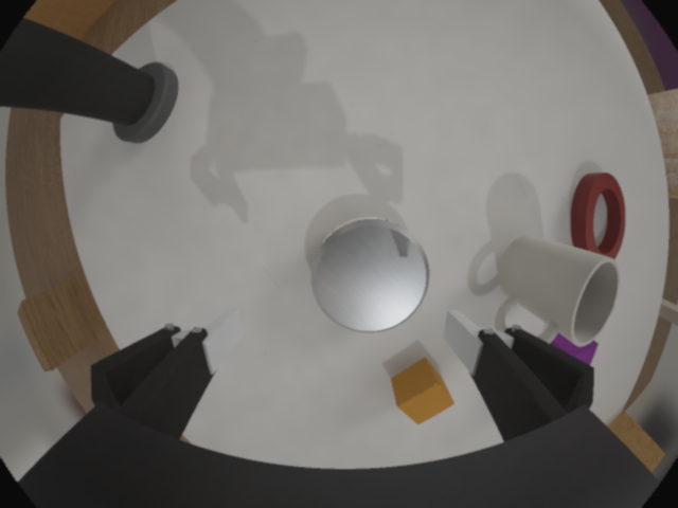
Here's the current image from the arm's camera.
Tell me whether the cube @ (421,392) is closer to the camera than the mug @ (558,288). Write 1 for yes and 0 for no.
0

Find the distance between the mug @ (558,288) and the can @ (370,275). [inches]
5.3 in

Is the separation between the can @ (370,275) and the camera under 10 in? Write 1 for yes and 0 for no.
1

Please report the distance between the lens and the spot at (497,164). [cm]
17.7 cm

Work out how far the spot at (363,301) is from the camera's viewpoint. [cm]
16.9 cm

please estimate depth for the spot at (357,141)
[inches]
7.0 in

